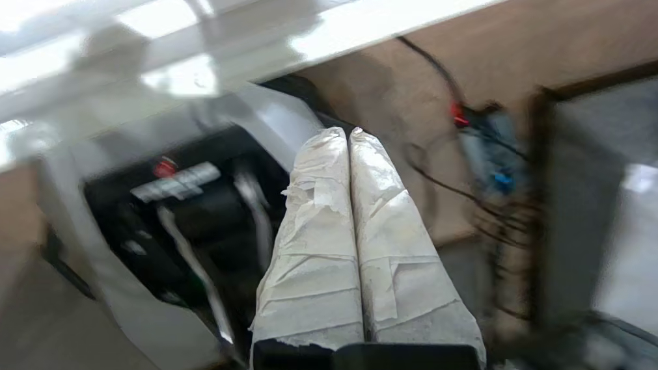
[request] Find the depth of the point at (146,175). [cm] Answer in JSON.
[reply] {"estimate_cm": 60.7}
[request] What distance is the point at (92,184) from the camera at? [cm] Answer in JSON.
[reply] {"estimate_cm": 59.7}
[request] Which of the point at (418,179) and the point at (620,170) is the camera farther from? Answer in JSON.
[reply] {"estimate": "point at (418,179)"}
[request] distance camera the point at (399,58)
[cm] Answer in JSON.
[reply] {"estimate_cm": 80.4}
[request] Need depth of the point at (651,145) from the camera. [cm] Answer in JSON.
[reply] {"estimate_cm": 67.7}
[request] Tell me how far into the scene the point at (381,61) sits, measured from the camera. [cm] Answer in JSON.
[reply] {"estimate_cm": 80.3}
